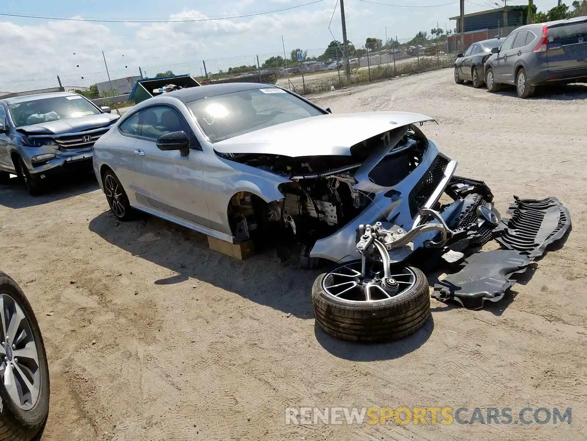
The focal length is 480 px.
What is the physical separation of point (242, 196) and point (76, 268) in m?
2.32

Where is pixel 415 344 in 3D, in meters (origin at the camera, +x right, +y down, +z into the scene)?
(0.81, 0.82, 3.16)

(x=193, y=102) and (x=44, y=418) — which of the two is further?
(x=193, y=102)

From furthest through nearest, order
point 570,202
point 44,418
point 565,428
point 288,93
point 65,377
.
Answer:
point 288,93, point 570,202, point 65,377, point 44,418, point 565,428

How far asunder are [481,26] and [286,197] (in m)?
57.4

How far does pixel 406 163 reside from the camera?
4539mm

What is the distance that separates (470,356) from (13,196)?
9325 mm

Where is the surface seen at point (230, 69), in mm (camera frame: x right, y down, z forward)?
(-3183, -7593, 23891)

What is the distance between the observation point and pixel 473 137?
28.2ft

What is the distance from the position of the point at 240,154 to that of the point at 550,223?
9.65 feet

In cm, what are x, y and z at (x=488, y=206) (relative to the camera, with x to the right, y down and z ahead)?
(193, -14, 470)

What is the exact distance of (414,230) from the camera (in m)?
3.62

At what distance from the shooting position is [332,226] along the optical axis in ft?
13.7

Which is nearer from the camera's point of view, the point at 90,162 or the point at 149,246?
the point at 149,246

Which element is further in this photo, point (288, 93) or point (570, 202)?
point (288, 93)

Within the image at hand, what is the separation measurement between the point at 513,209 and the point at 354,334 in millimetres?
2536

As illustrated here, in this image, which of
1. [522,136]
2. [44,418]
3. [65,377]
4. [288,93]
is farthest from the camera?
[522,136]

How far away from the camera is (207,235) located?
17.6 feet

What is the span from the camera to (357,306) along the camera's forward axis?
3.18 m

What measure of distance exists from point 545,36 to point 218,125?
30.4 feet

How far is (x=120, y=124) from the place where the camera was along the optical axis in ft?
20.5

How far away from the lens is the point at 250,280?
14.7ft

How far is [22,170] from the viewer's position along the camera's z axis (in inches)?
356
